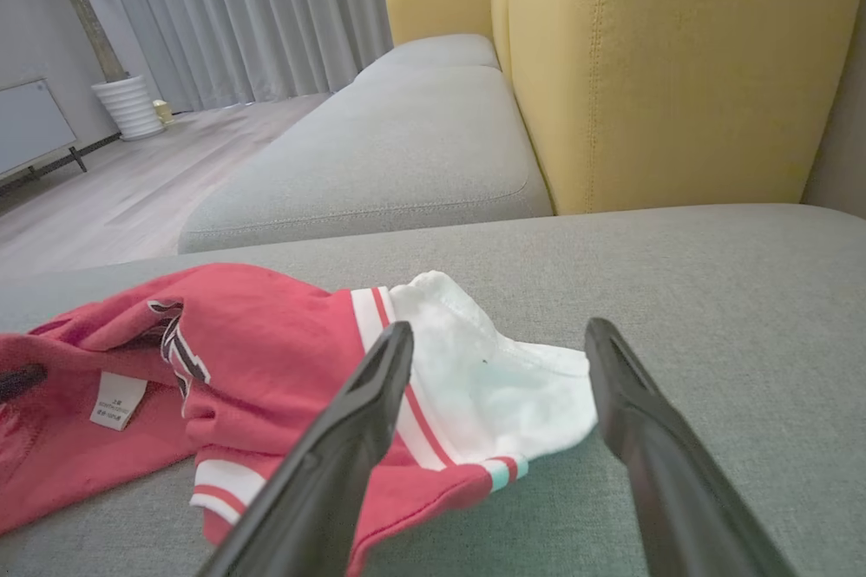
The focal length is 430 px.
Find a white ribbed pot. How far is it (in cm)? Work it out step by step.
Position in the image: (123, 96)
Edges: (111, 115), (150, 98)
Apparent size = sqrt((150 - 111)^2 + (115 - 98)^2) = 43 px
Real size ≈ 27.1 cm
Distance = focal length * real size / apparent size = 430 * 27.1 / 43 = 271.0 cm
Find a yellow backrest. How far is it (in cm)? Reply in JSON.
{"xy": [671, 50], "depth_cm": 43.4}
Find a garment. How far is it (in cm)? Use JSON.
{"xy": [243, 341], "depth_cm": 17.6}
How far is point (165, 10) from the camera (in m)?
3.08
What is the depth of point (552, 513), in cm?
18.6
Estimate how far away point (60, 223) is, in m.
1.68
